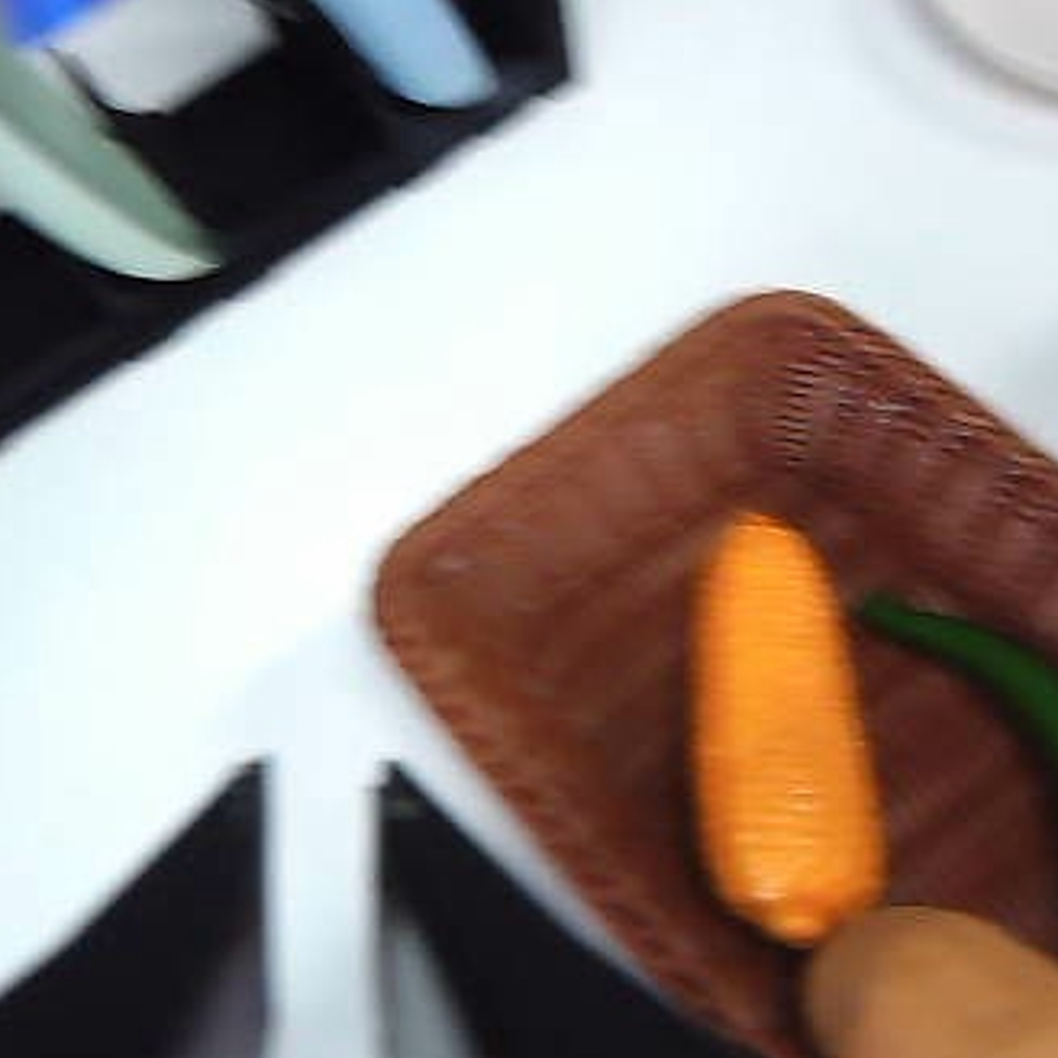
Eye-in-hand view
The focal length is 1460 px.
breadth of the orange corn	4.9 cm.
the brown wicker basket camera range	50.6 cm.
3D distance between the brown wicker basket @ [530, 608] and the tan potato @ [924, 998]	18.3 cm.
the tan potato distance from lens	36.5 cm.
